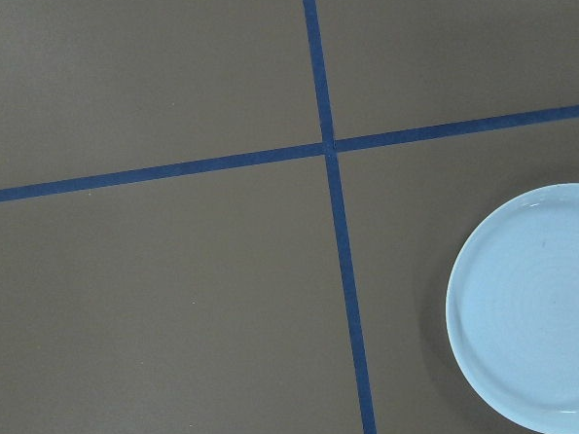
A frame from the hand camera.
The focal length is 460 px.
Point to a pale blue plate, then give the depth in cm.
(534,308), 35.3 centimeters
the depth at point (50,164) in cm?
38.0 centimeters
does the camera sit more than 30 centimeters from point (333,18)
yes
